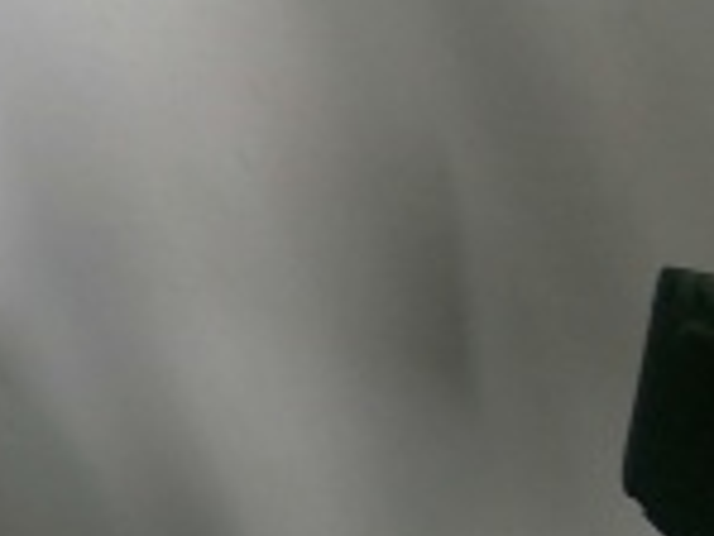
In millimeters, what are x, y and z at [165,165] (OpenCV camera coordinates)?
(-21, -11, 112)

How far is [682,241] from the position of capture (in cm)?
12.8

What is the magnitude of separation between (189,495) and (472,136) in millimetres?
51

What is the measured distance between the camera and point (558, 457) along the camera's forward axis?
0.128 meters

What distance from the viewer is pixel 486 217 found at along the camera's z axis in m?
0.122

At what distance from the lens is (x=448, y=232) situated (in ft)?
0.398

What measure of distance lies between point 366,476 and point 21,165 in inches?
2.09

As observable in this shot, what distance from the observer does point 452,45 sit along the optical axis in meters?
0.118

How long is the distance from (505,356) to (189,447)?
38mm

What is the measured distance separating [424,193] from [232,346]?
0.089ft

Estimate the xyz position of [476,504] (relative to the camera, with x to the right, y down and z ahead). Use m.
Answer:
(0.013, 0.028, 0.127)

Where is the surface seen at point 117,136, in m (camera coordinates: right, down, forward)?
(-0.026, -0.014, 0.111)

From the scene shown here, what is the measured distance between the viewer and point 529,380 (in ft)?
0.414

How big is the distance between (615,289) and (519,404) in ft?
0.056

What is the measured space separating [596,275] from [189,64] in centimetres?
5.2

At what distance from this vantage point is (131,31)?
10.9 cm

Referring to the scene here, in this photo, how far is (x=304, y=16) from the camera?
0.373ft

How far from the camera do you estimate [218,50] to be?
0.112m
